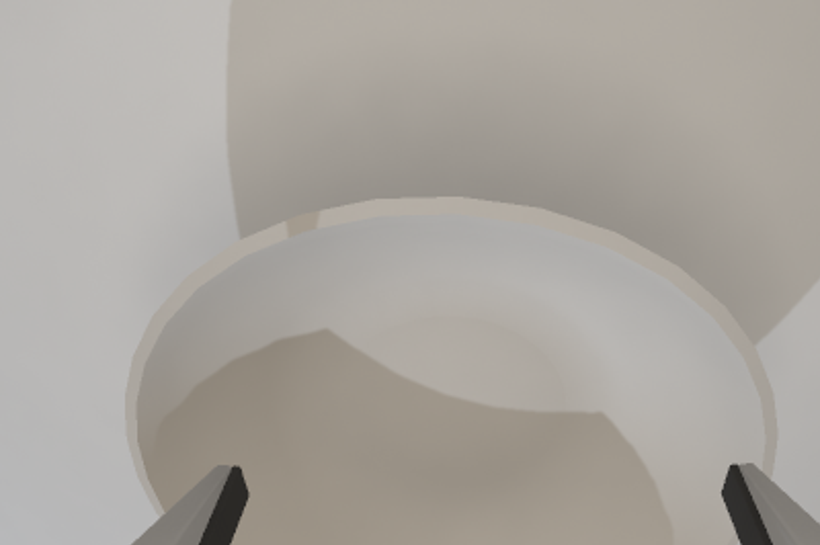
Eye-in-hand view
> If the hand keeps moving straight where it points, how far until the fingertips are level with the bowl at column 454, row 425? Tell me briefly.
About 2.2 inches, forward only.
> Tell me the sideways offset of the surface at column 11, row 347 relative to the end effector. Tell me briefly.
Should be 6.1 inches to the left.
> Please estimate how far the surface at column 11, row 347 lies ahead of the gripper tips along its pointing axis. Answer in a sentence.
It's 2.3 inches.
